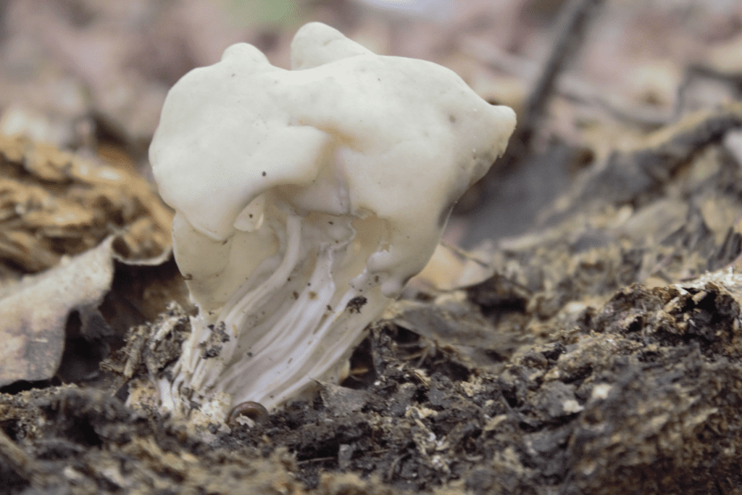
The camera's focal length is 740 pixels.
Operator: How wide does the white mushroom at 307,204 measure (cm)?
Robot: Approximately 3.9cm.
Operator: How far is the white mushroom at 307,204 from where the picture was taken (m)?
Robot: Approximately 0.099m.
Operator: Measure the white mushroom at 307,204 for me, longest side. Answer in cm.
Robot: Approximately 5.5cm.
